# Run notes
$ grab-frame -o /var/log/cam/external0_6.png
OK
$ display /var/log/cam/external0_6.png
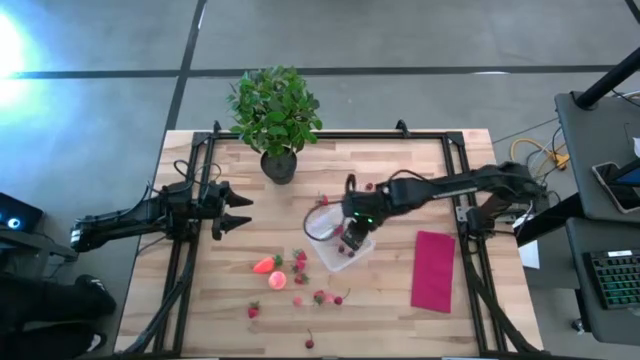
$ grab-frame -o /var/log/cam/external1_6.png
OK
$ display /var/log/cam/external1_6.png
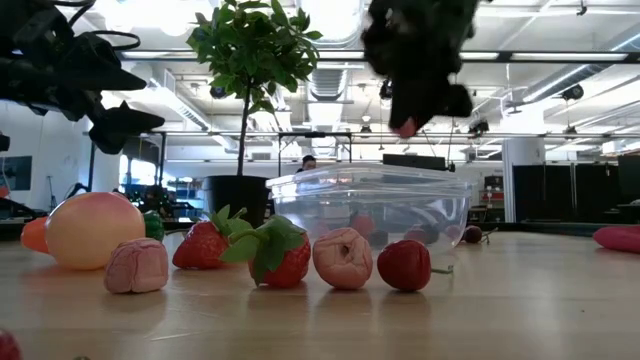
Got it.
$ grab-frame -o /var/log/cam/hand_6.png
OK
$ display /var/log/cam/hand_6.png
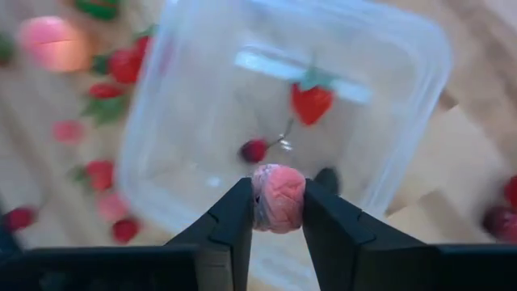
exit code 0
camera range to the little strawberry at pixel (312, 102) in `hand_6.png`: 20.2 cm
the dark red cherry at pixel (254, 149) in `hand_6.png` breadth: 2.4 cm
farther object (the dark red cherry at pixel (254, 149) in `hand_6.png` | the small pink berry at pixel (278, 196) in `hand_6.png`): the dark red cherry
